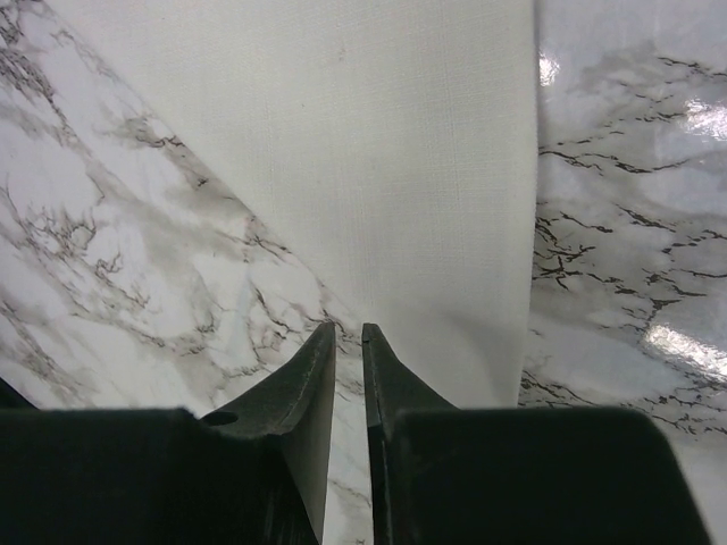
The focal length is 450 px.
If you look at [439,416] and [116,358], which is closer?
[439,416]

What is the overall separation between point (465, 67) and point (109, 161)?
8.01 inches

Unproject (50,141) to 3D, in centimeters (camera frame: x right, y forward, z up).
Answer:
(-19.1, 26.7, 8.1)

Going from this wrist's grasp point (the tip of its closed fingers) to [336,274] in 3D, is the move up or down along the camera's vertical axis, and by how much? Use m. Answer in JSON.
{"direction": "up", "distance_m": 0.020}

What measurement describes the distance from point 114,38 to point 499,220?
203 mm

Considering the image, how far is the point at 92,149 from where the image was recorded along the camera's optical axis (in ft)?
0.823

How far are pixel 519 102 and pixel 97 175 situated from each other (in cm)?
23.5

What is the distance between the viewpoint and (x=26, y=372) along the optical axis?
39.1cm

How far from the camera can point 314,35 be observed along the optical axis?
16.6 cm

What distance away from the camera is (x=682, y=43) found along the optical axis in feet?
0.393

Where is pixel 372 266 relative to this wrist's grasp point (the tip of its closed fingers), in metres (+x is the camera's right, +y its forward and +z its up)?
(0.008, 0.039, 0.023)

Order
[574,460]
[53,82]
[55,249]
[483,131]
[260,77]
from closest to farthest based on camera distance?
1. [574,460]
2. [483,131]
3. [260,77]
4. [53,82]
5. [55,249]

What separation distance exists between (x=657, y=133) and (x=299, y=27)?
5.04 inches

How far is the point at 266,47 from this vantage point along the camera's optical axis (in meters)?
0.177

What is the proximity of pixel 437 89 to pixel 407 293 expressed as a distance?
79 millimetres

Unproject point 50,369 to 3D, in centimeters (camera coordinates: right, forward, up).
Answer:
(-26.3, 36.6, -7.9)

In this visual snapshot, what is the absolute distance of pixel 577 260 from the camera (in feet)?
0.490

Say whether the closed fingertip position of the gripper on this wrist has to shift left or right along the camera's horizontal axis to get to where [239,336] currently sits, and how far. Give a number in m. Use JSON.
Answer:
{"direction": "left", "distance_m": 0.063}

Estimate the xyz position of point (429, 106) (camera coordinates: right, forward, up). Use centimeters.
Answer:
(2.2, 15.5, 5.9)

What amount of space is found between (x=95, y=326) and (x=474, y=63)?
29.9 centimetres

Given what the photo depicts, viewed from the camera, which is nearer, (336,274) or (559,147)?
(559,147)

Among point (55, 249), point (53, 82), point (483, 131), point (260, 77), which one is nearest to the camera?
point (483, 131)

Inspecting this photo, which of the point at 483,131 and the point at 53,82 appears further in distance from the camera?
the point at 53,82

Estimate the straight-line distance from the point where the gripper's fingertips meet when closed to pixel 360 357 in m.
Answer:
0.060

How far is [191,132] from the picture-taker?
211 mm

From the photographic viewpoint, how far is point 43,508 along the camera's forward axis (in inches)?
1.17

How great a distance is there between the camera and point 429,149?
160 millimetres
